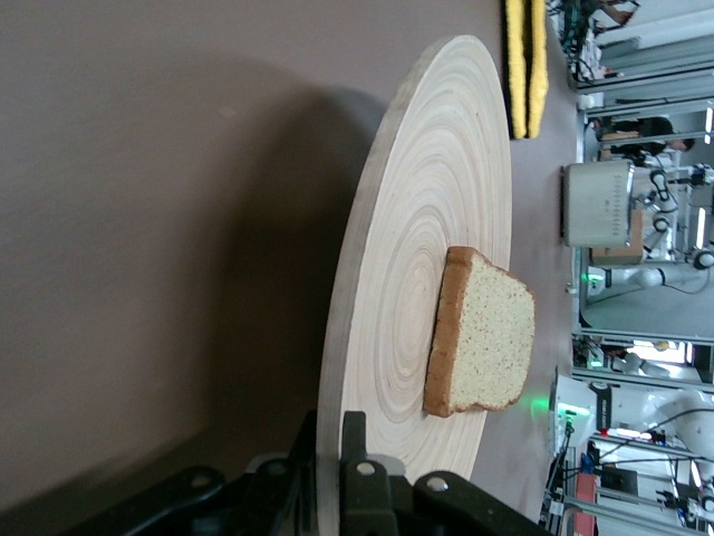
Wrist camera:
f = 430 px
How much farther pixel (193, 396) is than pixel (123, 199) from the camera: 2.5 centimeters.
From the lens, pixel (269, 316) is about 18.7 centimeters away.
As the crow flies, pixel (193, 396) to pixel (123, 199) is 7.2 centimeters.
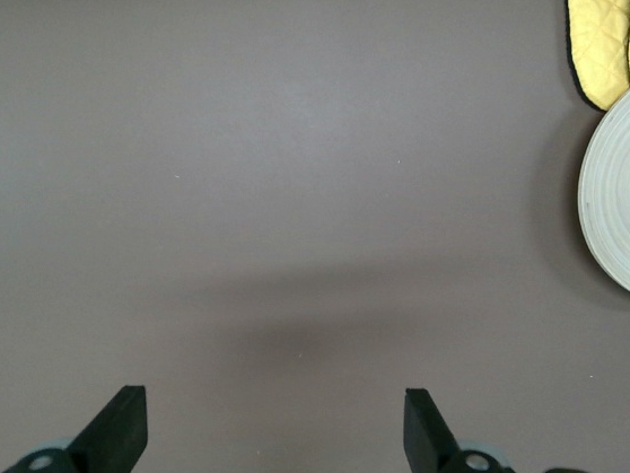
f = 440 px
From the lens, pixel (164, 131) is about 53.9 centimeters away.
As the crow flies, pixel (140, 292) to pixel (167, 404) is 15.8 centimeters.
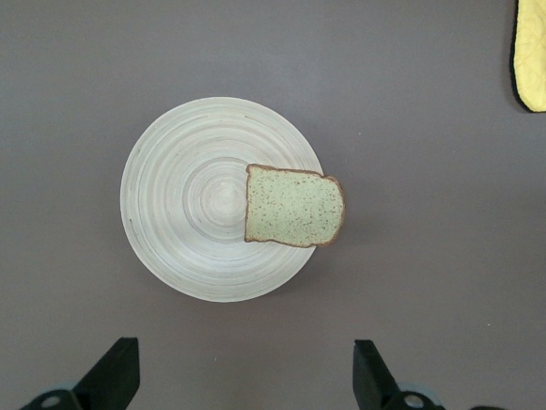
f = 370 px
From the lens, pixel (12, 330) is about 59.0 centimeters away.
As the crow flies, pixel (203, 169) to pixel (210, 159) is 2.0 centimeters.
